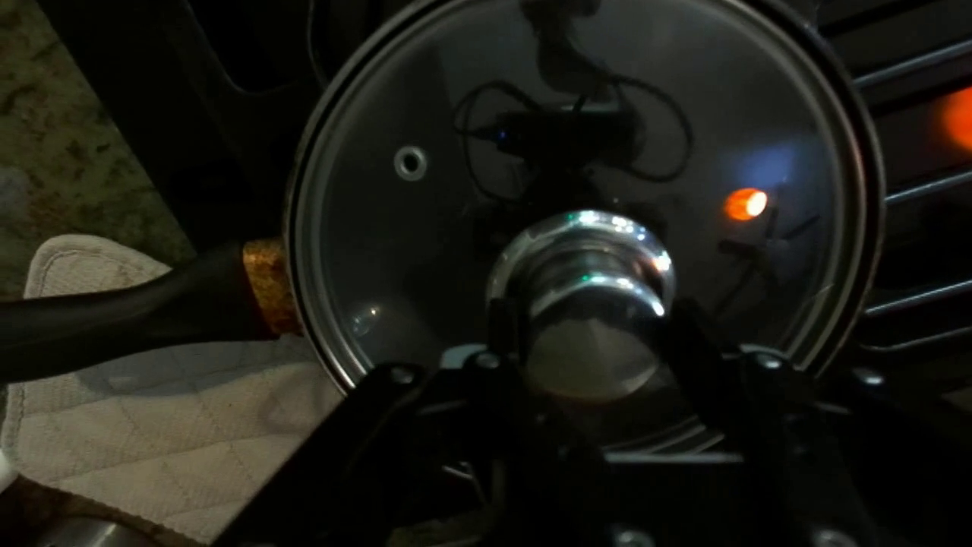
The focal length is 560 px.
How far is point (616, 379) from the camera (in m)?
0.162
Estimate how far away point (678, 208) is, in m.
0.185
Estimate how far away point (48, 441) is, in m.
0.346
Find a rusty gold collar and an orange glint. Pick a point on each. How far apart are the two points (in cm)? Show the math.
Rusty gold collar: pixel (267, 285), depth: about 19.3 cm
Orange glint: pixel (747, 204), depth: about 18.4 cm
Difference across the image: about 16.4 cm
Depth difference = 19.3 - 18.4 = 0.9 cm
Straight-line distance = sqrt(difference across the image^2 + depth difference^2) = sqrt(16.4^2 + 0.9^2) = 16.4 cm
